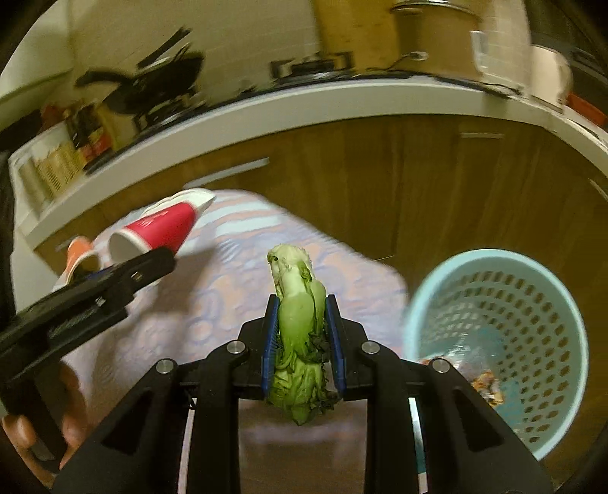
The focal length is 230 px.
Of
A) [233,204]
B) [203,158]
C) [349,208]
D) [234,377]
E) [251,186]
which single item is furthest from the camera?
[349,208]

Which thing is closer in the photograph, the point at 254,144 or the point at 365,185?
the point at 254,144

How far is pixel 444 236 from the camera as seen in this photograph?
20.52 inches

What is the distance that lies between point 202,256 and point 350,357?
7.62 inches

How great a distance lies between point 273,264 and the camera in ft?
0.426

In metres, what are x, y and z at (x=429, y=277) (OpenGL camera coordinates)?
(0.136, -0.033, -0.225)

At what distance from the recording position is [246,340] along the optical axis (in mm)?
84

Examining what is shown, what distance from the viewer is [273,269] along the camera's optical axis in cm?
12.9

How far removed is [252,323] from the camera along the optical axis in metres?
0.094

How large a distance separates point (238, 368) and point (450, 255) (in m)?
0.673

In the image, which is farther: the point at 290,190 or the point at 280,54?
the point at 280,54

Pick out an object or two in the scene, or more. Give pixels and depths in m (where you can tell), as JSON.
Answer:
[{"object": "pale blue mesh bin", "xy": [532, 304]}, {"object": "limp green vegetable stalk", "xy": [298, 327], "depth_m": 0.103}]

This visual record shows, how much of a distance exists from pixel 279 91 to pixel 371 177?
0.719 feet

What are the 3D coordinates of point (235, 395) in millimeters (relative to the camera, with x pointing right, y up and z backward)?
(-21, -46, -60)

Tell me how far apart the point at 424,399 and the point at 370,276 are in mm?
137

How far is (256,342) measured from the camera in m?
0.082

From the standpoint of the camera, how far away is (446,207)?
0.456 meters

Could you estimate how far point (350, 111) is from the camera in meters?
0.293
